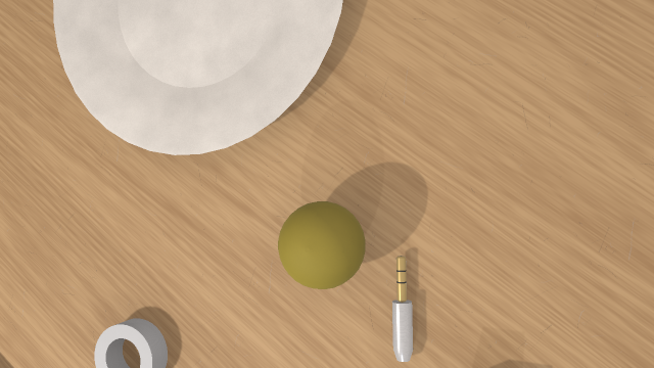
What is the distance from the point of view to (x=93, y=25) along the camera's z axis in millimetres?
410

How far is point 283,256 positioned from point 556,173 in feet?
0.58

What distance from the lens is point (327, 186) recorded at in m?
0.36

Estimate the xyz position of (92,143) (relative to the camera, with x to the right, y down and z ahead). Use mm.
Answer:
(-194, -33, 422)

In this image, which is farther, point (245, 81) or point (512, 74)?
point (245, 81)

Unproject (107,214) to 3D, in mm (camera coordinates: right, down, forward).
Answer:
(-179, 25, 418)

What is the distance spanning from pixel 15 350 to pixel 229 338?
0.690ft

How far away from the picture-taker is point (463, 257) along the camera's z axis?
333 millimetres

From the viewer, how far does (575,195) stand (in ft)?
1.03

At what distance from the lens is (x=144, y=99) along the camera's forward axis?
1.298 feet

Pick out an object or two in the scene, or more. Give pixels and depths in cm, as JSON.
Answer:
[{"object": "plug", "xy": [402, 316], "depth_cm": 33.2}, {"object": "ball", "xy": [321, 245], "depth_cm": 30.4}]

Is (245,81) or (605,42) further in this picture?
(245,81)

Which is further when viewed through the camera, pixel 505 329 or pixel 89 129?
pixel 89 129

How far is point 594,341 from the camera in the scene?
12.18 inches

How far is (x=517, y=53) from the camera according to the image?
32.3 cm

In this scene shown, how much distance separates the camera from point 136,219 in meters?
0.41

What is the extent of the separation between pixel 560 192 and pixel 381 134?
119 mm

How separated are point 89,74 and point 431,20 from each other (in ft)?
0.88
